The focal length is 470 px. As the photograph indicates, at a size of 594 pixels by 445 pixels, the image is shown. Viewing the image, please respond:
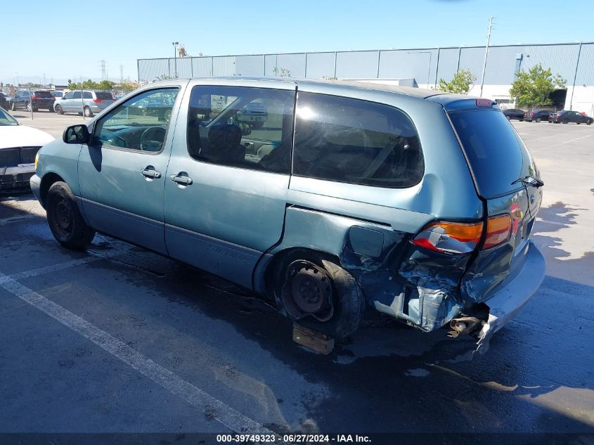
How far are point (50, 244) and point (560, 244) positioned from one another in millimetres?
6693

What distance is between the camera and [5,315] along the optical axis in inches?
151

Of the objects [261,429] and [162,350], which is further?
[162,350]

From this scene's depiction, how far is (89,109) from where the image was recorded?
29172mm

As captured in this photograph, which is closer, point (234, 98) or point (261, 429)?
point (261, 429)

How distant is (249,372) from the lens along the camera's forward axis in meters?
3.23

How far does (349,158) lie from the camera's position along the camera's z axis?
122 inches

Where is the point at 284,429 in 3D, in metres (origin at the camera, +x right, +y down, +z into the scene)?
(-0.07, 1.21, 2.71)

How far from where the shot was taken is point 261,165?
348 centimetres

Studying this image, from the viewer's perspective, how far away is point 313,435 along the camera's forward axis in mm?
2680

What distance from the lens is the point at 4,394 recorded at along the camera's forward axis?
2896mm

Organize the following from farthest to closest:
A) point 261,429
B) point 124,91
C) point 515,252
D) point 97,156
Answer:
point 124,91
point 97,156
point 515,252
point 261,429

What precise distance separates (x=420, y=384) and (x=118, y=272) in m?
3.22

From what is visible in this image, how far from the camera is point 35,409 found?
109 inches

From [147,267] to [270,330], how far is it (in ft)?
6.19

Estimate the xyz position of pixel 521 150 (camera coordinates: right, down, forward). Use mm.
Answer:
(1715, -547, 3557)

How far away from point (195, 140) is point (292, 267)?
136cm

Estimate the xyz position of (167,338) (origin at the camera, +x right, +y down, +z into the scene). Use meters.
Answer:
(-1.01, 0.90, 3.63)

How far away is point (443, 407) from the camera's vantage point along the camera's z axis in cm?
298

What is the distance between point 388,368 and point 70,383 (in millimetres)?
2164

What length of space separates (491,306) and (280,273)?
4.84 feet

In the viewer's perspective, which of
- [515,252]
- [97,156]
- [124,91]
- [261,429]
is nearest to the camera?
[261,429]
